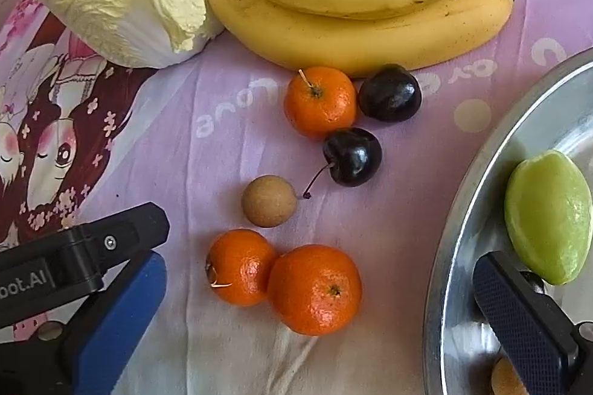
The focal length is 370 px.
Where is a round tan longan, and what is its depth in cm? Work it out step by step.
Pixel: (269, 201)
Endpoints: (240, 201), (298, 201)
Size in the image = 298 - 240 = 58 px
Real size ≈ 2.8 cm
Distance from the camera = focal length · real size / size in the image = 370 · 2.8 / 58 = 17.9 cm
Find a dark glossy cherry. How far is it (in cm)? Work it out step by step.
Pixel: (389, 93)
Endpoints: (363, 113), (416, 80)
Size in the image = √((416 - 363)² + (113 - 80)²) = 62 px
Real size ≈ 3.0 cm
Distance from the camera = focal length · real size / size in the image = 370 · 3.0 / 62 = 17.9 cm
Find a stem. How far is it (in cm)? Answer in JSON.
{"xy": [316, 94], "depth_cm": 17.4}
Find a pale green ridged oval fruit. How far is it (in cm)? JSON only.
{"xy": [548, 215], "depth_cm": 11.7}
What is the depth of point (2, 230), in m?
0.260
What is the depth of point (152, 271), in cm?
9.8
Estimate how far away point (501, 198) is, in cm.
13.9
